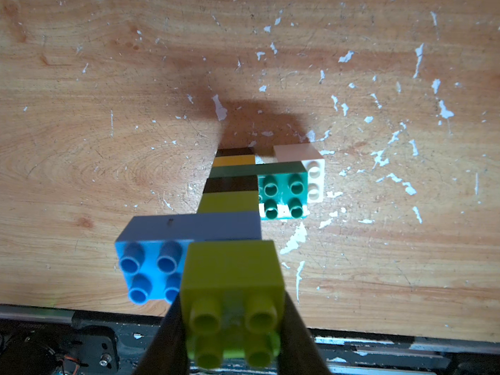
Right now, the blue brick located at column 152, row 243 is 0.038 m from the gripper tips.
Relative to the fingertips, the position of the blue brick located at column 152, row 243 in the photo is higher.
